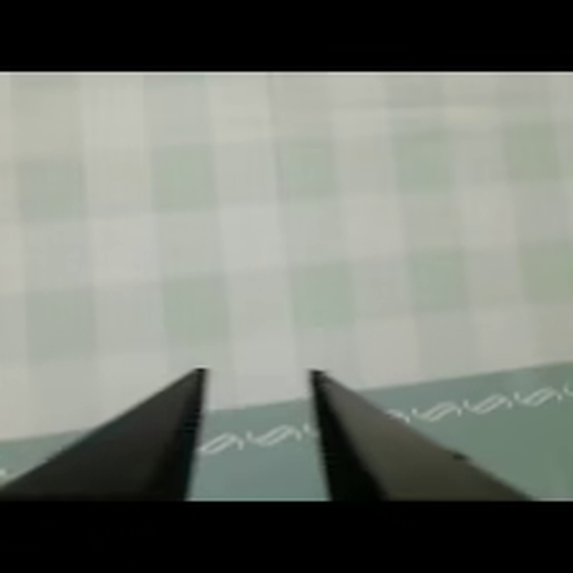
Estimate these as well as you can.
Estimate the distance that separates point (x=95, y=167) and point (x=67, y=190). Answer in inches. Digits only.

0.8

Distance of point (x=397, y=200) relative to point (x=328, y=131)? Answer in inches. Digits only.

2.4

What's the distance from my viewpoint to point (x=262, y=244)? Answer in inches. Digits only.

14.8

